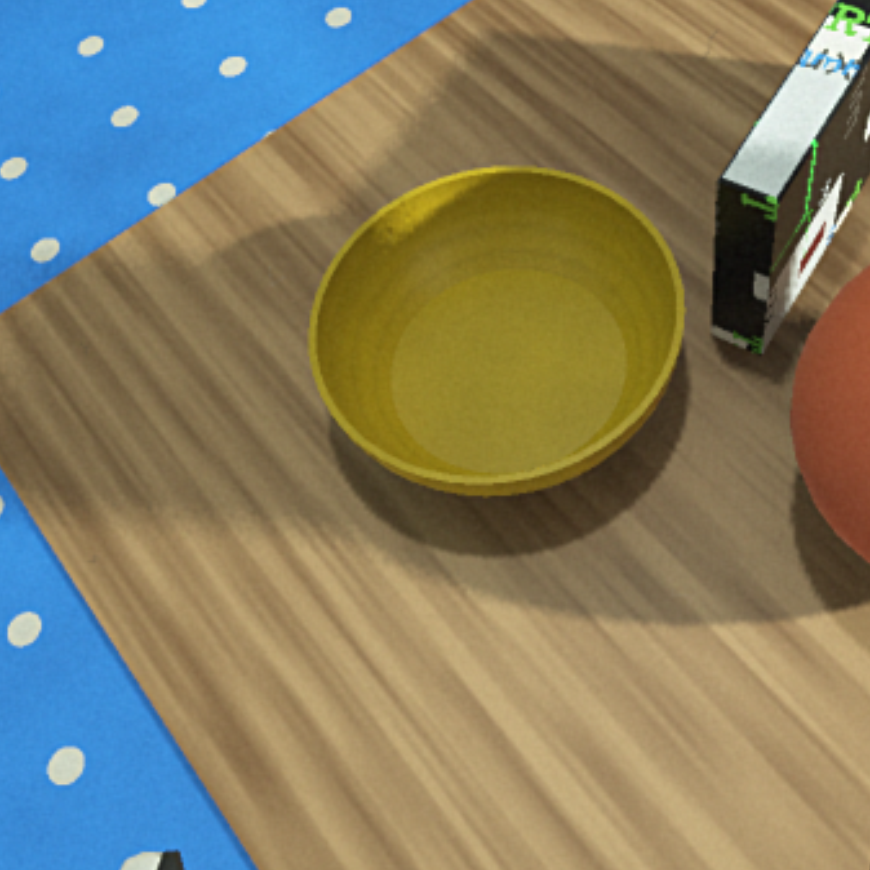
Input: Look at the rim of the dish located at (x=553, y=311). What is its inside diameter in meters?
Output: 0.077 m
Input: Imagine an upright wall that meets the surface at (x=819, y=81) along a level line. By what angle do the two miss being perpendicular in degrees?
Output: 0°
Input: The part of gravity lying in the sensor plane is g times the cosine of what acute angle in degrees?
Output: 60°
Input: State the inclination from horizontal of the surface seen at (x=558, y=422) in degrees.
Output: 0°
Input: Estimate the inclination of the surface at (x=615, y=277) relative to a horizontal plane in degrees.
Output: 50°
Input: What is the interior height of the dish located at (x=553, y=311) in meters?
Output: 0.022 m
